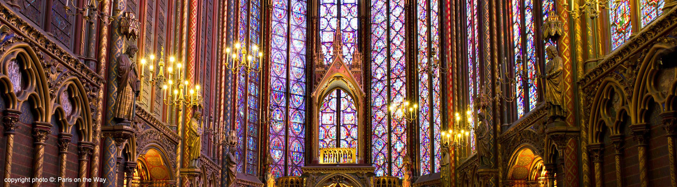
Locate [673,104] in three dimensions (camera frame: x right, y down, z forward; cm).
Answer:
(513, 18, 1109)

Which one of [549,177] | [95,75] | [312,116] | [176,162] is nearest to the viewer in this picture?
[95,75]

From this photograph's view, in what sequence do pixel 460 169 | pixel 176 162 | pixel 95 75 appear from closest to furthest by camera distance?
pixel 95 75 < pixel 176 162 < pixel 460 169

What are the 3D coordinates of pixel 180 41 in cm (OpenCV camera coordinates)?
(-444, -146, 2027)

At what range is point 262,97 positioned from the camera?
32.2 meters

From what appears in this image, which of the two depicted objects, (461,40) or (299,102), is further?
(299,102)

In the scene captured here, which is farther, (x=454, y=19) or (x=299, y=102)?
(x=299, y=102)

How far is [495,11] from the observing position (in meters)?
21.7

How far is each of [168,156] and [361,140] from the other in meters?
13.3

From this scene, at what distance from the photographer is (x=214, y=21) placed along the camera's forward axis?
982 inches

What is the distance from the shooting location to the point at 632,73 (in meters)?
12.5

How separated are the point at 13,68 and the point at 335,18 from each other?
84.6ft

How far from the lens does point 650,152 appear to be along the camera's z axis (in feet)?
39.9

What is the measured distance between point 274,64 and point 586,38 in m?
20.3

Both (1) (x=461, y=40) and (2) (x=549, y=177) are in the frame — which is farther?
(1) (x=461, y=40)

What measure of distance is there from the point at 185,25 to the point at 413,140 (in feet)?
49.3

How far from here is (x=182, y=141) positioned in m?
20.1

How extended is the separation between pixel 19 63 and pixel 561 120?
10316 millimetres

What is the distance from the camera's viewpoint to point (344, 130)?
3400cm

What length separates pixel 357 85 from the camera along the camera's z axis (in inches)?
1234

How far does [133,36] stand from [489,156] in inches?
462

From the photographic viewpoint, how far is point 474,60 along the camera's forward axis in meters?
24.4

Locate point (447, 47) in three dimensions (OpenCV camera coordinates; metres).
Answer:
(4.24, -1.78, 28.20)
